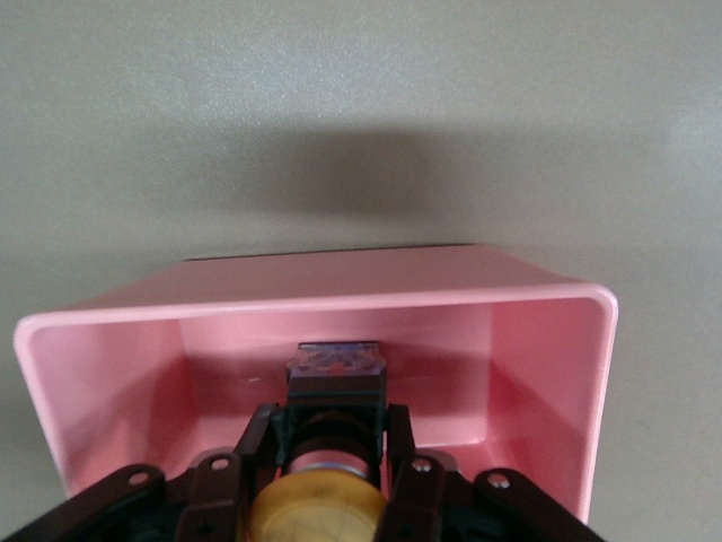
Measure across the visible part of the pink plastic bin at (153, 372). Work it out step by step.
True size ≈ 14.8 cm
Edge pixels: (18, 356), (605, 386)
Apparent size = √((605 − 18)² + (386 − 356)²) = 588 px
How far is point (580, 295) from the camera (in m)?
0.106
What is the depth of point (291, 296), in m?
0.111
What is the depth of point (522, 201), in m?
0.170
